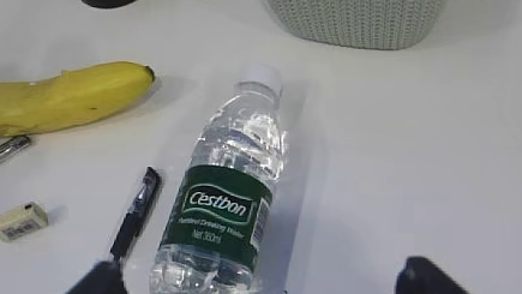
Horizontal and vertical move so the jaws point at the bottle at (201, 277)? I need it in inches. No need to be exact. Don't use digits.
Left one inch, down five inches
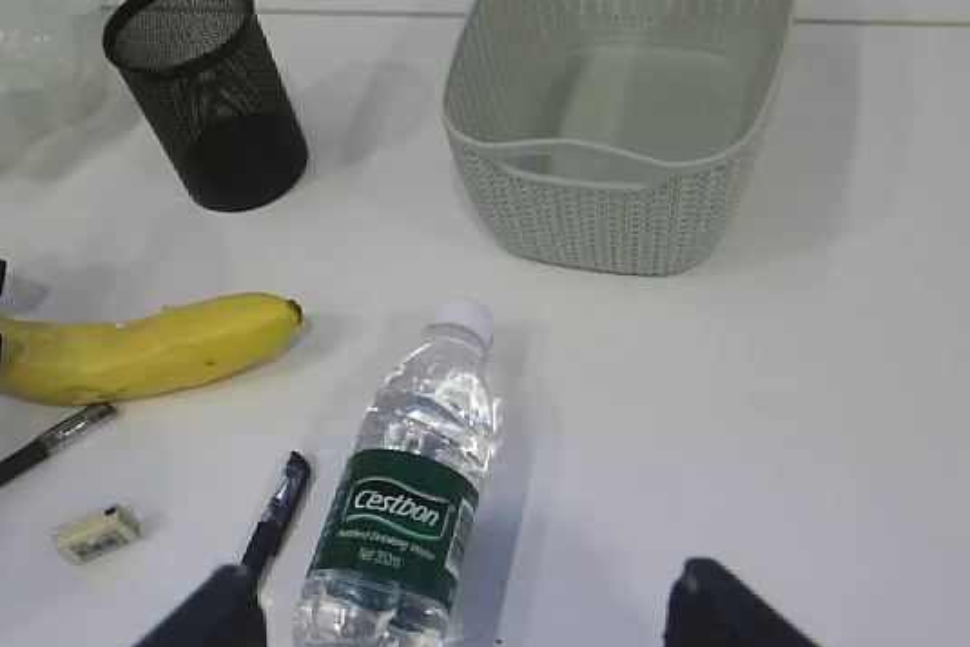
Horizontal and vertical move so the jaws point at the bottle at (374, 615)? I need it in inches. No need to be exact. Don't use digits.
Left one inch, down five inches
